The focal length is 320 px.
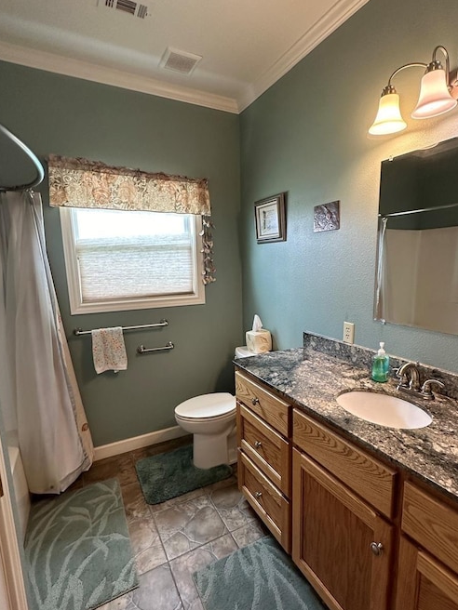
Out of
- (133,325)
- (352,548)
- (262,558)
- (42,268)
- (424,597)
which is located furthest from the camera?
(133,325)

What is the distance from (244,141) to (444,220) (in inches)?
69.2

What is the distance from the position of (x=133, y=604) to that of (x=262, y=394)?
1065 mm

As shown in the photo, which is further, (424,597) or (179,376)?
(179,376)

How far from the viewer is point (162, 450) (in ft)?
8.26

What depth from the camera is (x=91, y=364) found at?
2340 mm

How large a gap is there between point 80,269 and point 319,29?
202cm

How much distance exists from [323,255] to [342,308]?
0.34m

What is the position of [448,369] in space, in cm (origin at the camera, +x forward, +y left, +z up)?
(126, -91, -27)

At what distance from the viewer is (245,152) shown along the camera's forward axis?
8.36ft

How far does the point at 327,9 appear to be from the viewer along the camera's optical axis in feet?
5.28

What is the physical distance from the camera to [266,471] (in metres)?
1.57

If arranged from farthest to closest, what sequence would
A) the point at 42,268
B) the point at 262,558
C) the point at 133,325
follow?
the point at 133,325, the point at 42,268, the point at 262,558

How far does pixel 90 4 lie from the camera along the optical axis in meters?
1.63

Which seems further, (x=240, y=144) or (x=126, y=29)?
(x=240, y=144)

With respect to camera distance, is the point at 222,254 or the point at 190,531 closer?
the point at 190,531

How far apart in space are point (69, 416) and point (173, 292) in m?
1.11

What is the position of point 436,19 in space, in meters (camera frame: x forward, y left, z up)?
(1.21, -0.80, 1.10)

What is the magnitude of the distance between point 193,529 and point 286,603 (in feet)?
2.03

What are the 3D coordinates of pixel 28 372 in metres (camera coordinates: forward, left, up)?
(2.01, 1.22, -0.42)

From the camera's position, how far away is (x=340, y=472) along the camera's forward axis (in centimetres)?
109

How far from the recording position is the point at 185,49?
1.94 meters

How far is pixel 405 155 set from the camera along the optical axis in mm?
1378
